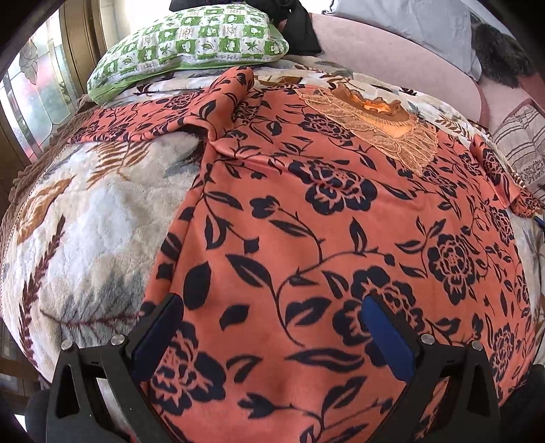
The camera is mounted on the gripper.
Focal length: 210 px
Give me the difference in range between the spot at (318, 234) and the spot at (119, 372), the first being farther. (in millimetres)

Around 109 mm, I think.

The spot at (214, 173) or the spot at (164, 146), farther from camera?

The spot at (164, 146) is more distant.

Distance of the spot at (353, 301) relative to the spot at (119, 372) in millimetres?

135 mm

